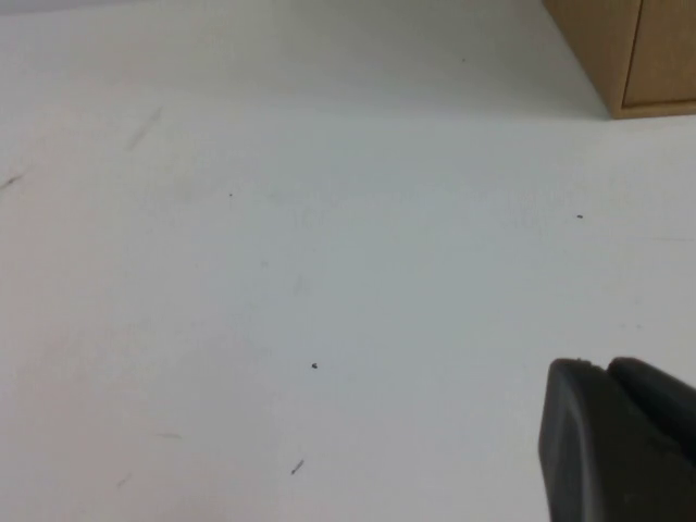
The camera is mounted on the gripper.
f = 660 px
1. Check if pixel (x=181, y=62) is closer to camera than pixel (x=639, y=52). True or false?
false
2. how far between pixel (x=172, y=443) and pixel (x=335, y=470)
Measure in m. Reply in plain English.
That's roughly 0.054 m.
3. Distance of pixel (x=639, y=52) relative to pixel (x=102, y=494) in m? Reply in plain English.
~0.271 m
4. What distance is pixel (x=102, y=494) from the camera at in m? Reply in plain English.
The camera is 0.203 m from pixel (x=102, y=494).
5. From where this photo was taken, how far away is pixel (x=335, y=470) in m? Reply in plain English.
I'd estimate 0.202 m.
6. Of pixel (x=172, y=443) and pixel (x=210, y=164), which one is farther from the camera? Reply in plain English.
I think pixel (x=210, y=164).
